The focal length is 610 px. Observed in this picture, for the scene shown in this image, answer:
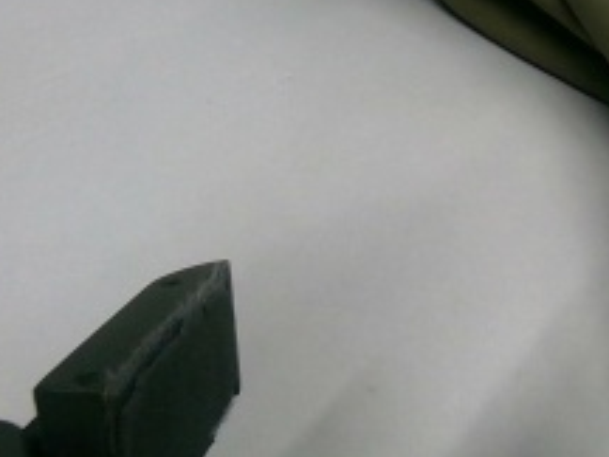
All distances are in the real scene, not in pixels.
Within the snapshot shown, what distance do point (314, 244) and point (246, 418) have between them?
0.047 metres

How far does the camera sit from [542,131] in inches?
7.16

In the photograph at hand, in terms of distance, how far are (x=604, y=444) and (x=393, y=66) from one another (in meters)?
0.132

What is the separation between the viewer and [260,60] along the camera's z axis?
200 mm

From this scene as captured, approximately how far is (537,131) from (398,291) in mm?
76

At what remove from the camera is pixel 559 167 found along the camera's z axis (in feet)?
0.565

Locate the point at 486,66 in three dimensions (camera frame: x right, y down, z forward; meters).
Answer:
(0.061, -0.055, 0.201)

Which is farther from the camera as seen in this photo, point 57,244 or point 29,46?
point 29,46

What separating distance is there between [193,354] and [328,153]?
0.339ft

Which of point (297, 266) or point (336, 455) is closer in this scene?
point (336, 455)

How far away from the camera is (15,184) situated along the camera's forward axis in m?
0.168

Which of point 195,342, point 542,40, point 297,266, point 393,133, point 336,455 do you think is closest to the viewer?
point 195,342

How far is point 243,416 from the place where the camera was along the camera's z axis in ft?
0.422

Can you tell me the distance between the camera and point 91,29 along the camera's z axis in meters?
0.208

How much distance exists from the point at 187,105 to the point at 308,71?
0.127ft

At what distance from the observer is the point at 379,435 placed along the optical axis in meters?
0.125

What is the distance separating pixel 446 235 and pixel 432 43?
8.2 cm

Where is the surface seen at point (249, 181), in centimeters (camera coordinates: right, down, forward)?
(-1.4, -1.2, 16.9)

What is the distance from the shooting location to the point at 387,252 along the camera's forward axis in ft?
0.506

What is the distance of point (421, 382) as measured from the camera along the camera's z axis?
13.2 centimetres

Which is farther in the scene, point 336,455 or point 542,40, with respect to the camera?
point 542,40

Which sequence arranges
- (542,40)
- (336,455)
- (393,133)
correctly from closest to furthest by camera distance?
(336,455), (393,133), (542,40)

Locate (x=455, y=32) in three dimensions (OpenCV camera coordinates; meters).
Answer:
(0.053, -0.069, 0.212)
